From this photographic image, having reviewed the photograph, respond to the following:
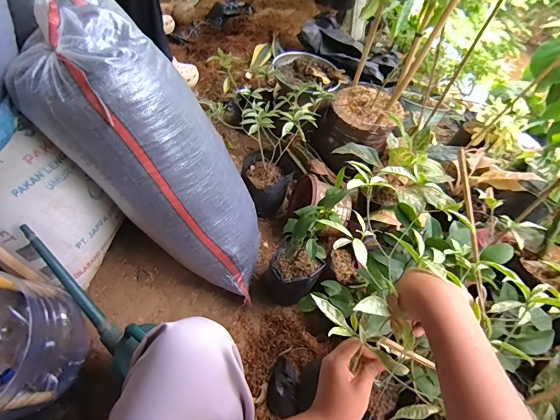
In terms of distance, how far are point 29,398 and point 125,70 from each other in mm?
585

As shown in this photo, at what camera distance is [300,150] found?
1.281 m

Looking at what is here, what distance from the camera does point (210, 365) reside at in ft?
1.416

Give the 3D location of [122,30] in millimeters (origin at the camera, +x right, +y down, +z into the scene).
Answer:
(-341, -384, 753)

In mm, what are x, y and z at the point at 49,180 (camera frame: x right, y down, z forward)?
(-496, -63, 738)

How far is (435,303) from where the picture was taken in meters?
0.358

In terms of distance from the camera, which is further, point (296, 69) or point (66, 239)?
point (296, 69)

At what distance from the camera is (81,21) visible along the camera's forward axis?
0.693 meters

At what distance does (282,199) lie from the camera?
3.866 feet

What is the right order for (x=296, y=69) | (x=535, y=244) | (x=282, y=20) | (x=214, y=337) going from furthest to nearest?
(x=282, y=20)
(x=296, y=69)
(x=535, y=244)
(x=214, y=337)

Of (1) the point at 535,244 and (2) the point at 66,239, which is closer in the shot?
(2) the point at 66,239

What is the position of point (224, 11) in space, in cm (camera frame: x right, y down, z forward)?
(-30.3, -104.8, 191.3)

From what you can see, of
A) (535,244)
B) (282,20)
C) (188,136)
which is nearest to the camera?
(188,136)

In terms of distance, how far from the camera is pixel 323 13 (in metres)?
1.942

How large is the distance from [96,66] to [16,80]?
0.524ft

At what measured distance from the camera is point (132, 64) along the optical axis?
62.8cm

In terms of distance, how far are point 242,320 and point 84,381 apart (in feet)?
1.226

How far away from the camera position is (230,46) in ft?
5.616

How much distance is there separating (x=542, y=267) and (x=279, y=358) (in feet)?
2.179

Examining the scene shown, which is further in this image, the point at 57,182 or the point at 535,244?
the point at 535,244

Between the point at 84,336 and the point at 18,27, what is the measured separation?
0.685 metres

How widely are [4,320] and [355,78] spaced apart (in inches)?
49.64

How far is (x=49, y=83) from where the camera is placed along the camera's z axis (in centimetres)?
57.7
